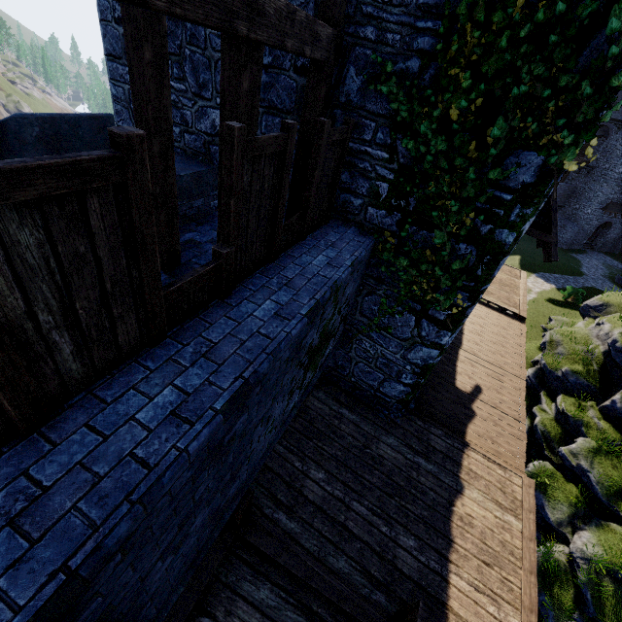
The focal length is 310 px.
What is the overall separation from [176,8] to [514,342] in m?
12.9

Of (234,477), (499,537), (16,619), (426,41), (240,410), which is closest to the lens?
(16,619)

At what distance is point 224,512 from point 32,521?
270 cm

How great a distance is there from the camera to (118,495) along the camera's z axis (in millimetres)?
1869

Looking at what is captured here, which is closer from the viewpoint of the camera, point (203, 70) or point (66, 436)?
point (66, 436)

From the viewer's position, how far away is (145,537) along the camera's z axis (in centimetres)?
209

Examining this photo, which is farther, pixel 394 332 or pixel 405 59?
pixel 394 332

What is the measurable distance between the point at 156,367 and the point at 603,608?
552 inches

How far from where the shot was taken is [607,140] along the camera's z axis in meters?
37.1

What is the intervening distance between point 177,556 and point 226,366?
1.90 metres

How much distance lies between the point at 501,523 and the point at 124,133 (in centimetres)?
829

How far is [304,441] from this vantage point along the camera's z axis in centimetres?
661

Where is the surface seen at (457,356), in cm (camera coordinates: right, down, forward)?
(473, 146, 1005)

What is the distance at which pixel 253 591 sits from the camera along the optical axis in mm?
4668

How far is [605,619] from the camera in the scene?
874 cm

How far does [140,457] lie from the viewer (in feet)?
6.74

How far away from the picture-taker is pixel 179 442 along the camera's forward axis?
2.18 metres

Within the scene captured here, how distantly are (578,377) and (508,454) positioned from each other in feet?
34.2

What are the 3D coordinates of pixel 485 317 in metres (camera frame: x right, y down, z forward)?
(6.90, 0.25, 12.30)

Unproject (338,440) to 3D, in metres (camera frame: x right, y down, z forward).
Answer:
(0.60, 2.83, 6.78)

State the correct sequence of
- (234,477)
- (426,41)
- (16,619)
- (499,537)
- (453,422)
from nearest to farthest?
(16,619) → (234,477) → (426,41) → (499,537) → (453,422)

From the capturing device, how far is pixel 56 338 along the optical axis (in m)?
1.96

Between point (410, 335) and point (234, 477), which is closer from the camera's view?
point (234, 477)
